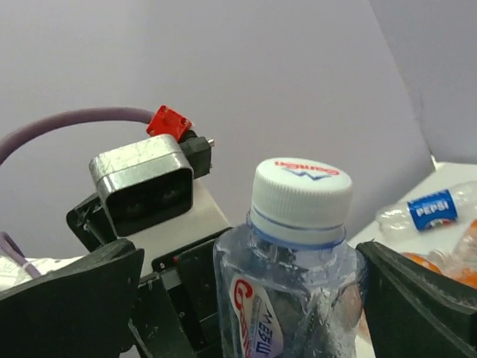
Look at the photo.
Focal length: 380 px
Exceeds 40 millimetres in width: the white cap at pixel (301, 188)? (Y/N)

N

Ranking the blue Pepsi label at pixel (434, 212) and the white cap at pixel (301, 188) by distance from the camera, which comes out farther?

blue Pepsi label

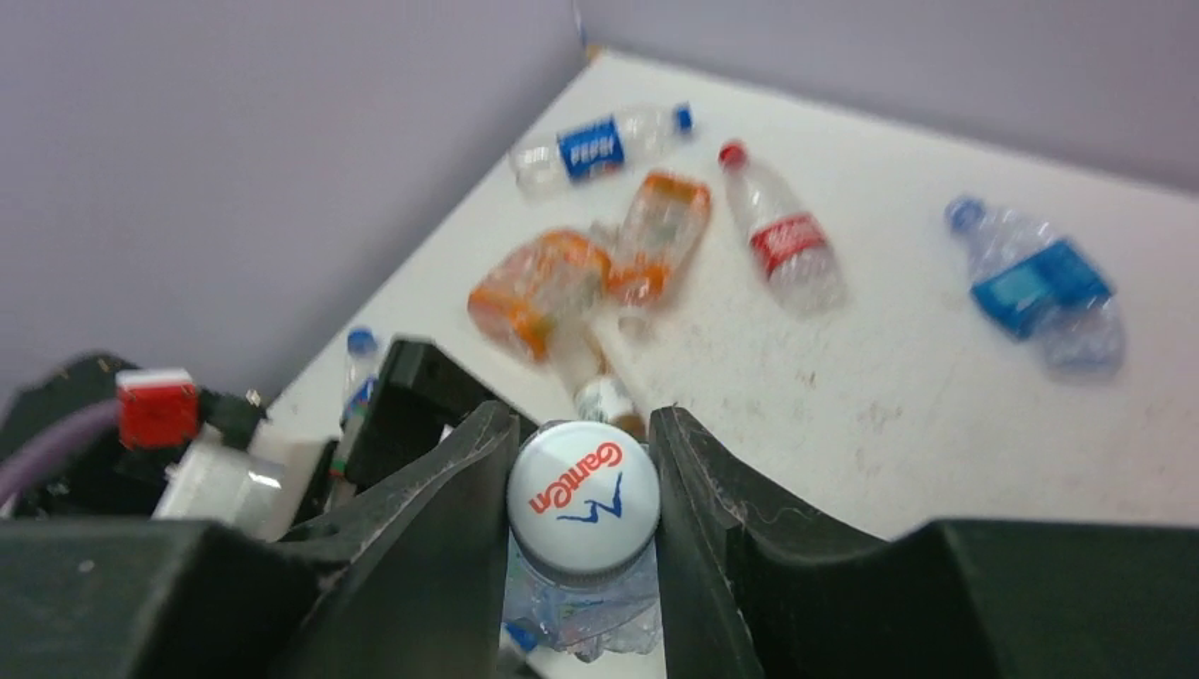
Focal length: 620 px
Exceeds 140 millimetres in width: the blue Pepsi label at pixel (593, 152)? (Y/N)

N

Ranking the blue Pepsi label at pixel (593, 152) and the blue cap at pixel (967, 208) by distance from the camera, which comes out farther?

blue Pepsi label

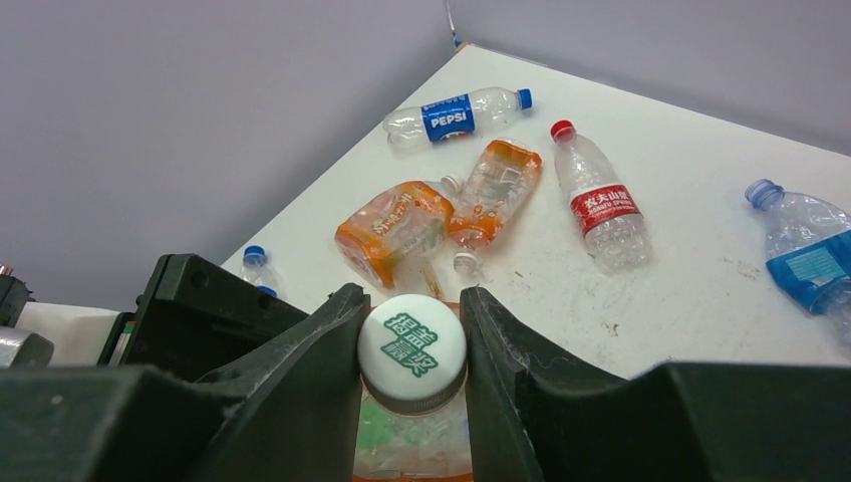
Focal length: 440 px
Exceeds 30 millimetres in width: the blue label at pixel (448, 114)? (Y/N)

Y

